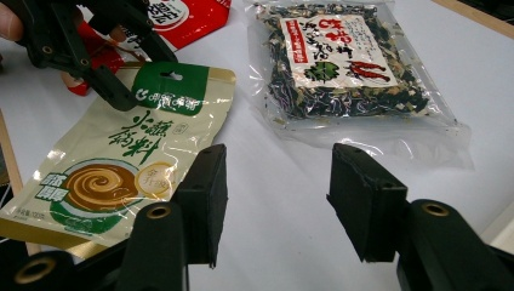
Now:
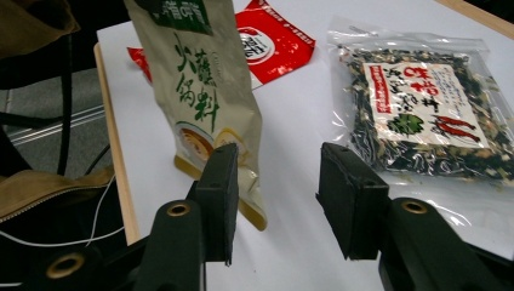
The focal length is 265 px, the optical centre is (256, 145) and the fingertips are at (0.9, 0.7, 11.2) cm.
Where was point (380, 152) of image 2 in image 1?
[298, 100]
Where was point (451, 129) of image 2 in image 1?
[364, 72]
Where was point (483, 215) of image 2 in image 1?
[393, 144]
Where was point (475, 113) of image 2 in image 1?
[385, 56]
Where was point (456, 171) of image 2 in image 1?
[370, 110]
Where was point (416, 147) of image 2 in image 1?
[333, 91]
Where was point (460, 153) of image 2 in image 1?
[373, 93]
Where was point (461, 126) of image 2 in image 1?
[373, 69]
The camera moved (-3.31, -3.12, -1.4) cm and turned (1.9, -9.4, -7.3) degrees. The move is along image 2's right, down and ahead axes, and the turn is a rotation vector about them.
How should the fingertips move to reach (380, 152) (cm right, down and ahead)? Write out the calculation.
Match in image 1: (298, 100)
Lens distortion: small
With the camera's turn undone = (298, 100) rotated by (-1.9, 9.4, 7.3) degrees = (349, 116)
Parallax in y = 116 - 152 = -36 px
Pixels from centre = 116 - 145 = -29 px
Depth = (focal length · move down - pixels from centre · move ahead) / parallax = (265 · (-3.12) - (-29) · (-1.4)) / (-36) = (-826.8 - 40.6) / (-36) = -867.4 / (-36) = 24.1 cm
Right of the camera = (x - centre x) · depth / focal length = (380 - 256) · 24.1 / 265 = 11.3 cm
Down from the camera = (y - centre y) · depth / focal length = (152 - 145) · 24.1 / 265 = 0.6 cm
Offset = (right, down, depth) - fingertips = (11.3, 0.6, 24.1) - (0.9, 0.7, 11.2) = (10.4, -0.1, 12.9) cm
Is that point where the fingertips would close? no
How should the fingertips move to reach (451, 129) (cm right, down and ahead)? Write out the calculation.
Match in image 1: (364, 72)
Lens distortion: small
With the camera's turn undone = (364, 72) rotated by (-1.9, 9.4, 7.3) degrees = (426, 94)
Parallax in y = 94 - 129 = -35 px
Pixels from centre = 94 - 145 = -51 px
Depth = (focal length · move down - pixels from centre · move ahead) / parallax = (265 · (-3.12) - (-51) · (-1.4)) / (-35) = (-826.8 - 71.4) / (-35) = -898.2 / (-35) = 25.7 cm
Right of the camera ≈ 19.2 cm
Down from the camera ≈ -1.6 cm
Offset = (right, down, depth) - fingertips = (19.2, -1.6, 25.7) - (0.9, 0.7, 11.2) = (18.3, -2.3, 14.5) cm
Is that point where the fingertips would close? no
